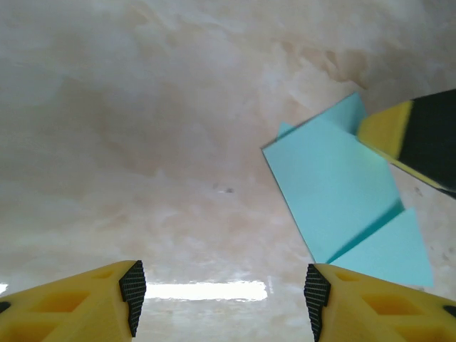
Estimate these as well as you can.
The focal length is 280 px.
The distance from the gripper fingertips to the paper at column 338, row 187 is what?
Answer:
About 14.4 cm from the paper at column 338, row 187.
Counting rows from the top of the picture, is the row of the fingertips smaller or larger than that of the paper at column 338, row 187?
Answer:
The row number is larger for the fingertips.
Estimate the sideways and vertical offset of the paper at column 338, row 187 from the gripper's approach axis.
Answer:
Go 8.4 cm to the right and 2.8 cm down.
